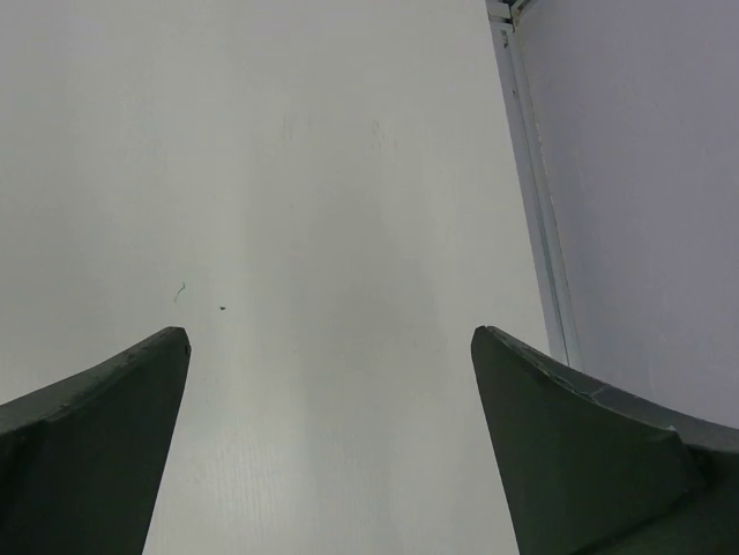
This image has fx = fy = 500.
**Question:** Does point (575, 323) or the wall at pixel (678, 232) sit farther from the camera?
**Answer:** point (575, 323)

**Question:** Does point (610, 274) or point (21, 54) sit farther from the camera?
**Answer:** point (610, 274)

**Question:** Does point (308, 397) or point (472, 281) sit farther from the camera?
**Answer:** point (472, 281)

